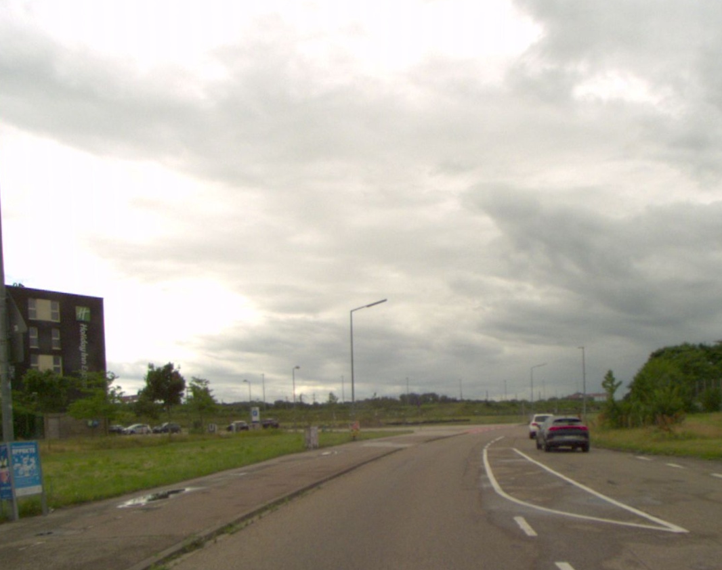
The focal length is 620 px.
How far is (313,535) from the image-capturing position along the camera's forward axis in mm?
8508

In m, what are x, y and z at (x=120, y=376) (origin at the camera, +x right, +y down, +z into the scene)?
(-19.76, 7.67, 51.75)

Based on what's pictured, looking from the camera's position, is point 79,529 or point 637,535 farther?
point 79,529

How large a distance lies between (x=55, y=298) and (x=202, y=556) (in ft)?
230

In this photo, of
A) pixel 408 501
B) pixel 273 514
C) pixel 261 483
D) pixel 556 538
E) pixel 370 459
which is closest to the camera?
pixel 556 538

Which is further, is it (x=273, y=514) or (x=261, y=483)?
(x=261, y=483)

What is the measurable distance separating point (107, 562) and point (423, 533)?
4.16 meters

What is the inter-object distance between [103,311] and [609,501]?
236 feet

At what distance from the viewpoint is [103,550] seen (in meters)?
7.59

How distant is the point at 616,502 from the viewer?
10749 millimetres

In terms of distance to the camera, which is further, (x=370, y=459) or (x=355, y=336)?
(x=355, y=336)

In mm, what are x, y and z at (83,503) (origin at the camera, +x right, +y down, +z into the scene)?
(-5329, 4177, 11498)

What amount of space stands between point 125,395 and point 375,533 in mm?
46293

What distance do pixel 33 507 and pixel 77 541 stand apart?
2.66 metres

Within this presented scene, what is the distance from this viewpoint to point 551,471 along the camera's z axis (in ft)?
54.8

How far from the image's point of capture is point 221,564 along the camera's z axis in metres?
6.88

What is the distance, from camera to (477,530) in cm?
861

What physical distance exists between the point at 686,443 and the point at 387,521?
19578 millimetres

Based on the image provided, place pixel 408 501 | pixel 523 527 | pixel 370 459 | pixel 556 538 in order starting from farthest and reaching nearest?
pixel 370 459 → pixel 408 501 → pixel 523 527 → pixel 556 538

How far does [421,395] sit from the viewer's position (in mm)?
64159

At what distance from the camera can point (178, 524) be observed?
9.27 metres

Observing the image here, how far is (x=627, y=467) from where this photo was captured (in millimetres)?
17546

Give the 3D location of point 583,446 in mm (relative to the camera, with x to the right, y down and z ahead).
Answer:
(8691, 6174, 22849)
